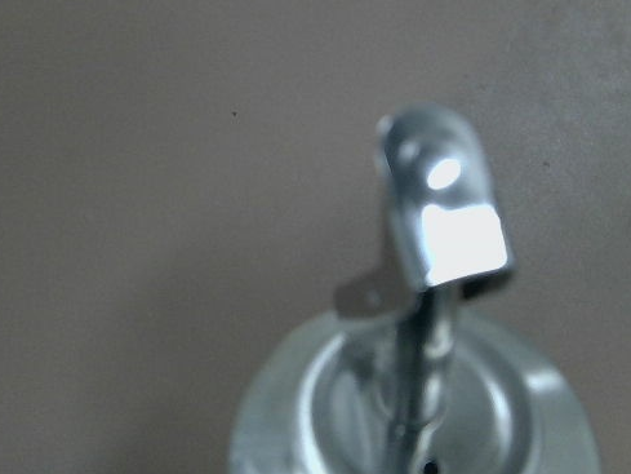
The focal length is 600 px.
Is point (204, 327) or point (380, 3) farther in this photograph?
point (380, 3)

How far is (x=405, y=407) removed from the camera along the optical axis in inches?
8.19

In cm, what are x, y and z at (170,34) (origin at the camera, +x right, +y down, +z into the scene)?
(-7.9, -11.1, 32.8)

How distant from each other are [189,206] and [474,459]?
189 millimetres

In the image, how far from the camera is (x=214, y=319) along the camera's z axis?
12.24 inches

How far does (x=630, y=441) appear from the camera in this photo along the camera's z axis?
0.308 metres

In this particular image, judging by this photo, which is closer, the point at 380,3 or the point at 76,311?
the point at 76,311

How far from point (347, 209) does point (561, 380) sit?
0.470 feet

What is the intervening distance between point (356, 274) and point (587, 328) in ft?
0.417

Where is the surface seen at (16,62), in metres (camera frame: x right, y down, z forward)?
(-0.160, -0.093, 0.324)

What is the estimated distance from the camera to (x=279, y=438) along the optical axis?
204 millimetres

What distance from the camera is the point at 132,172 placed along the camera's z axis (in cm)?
31.9

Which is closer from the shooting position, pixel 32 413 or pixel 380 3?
pixel 32 413

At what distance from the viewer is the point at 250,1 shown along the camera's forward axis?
33.1 centimetres

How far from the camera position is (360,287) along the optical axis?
0.313 meters

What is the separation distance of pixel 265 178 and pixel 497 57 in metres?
0.147

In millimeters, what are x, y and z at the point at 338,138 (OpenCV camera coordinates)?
(13, -53, 324)

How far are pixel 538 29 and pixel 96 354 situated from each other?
0.298 meters

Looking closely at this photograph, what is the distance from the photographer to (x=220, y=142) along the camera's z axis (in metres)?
0.322

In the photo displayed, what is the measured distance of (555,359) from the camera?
0.312 metres

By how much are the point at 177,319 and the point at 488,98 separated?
0.206m

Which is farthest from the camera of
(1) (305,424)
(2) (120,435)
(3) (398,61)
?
(3) (398,61)

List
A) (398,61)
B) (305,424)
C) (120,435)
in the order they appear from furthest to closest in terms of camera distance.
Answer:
1. (398,61)
2. (120,435)
3. (305,424)
